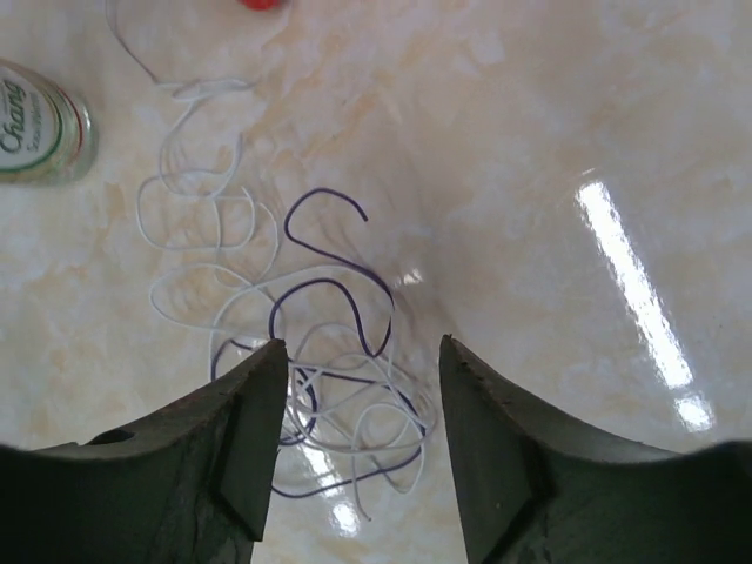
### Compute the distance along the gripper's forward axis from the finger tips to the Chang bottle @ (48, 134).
0.129 m

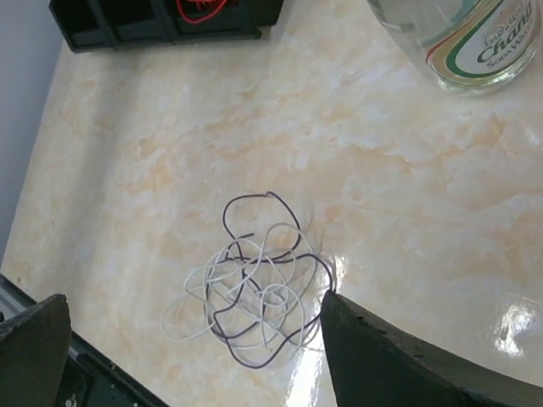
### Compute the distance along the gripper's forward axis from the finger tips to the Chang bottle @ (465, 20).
0.133 m

